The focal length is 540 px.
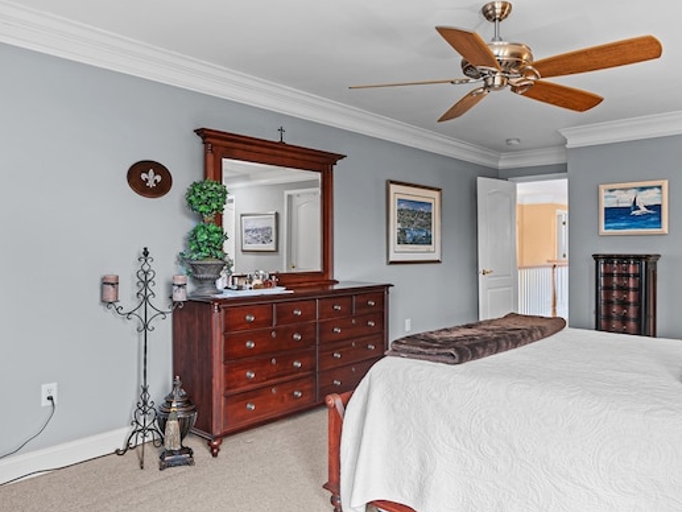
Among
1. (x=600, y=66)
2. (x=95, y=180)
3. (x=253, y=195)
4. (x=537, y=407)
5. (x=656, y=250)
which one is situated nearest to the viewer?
(x=537, y=407)

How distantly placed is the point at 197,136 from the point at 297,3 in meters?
1.30

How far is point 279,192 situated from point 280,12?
153 cm

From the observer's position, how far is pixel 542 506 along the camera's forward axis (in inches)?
68.3

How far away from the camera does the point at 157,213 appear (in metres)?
3.41

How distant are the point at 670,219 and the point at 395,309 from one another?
2.67 metres

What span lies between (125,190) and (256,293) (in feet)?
3.26

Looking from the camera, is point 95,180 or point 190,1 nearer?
point 190,1

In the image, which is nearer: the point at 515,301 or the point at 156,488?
the point at 156,488

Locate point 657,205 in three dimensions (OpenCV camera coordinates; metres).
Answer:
(2.94, -0.47, 4.81)

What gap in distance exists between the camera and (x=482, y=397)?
1.97 metres

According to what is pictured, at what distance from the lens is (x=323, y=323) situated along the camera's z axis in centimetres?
373

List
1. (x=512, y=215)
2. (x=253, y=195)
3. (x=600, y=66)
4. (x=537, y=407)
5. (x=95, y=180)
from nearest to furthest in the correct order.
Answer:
(x=537, y=407) → (x=600, y=66) → (x=95, y=180) → (x=253, y=195) → (x=512, y=215)

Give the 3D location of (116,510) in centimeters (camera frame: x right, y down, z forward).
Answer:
(-101, 115, 249)

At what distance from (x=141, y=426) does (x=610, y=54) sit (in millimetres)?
3200

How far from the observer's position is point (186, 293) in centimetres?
331

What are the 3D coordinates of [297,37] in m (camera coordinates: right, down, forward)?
(-0.24, -1.23, 3.02)

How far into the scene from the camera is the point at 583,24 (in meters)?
2.76

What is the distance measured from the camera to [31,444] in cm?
291

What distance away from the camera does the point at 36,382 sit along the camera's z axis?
9.64ft

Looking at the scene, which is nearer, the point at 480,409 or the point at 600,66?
the point at 480,409

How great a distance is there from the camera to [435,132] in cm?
538

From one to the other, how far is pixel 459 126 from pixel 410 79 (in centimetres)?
152
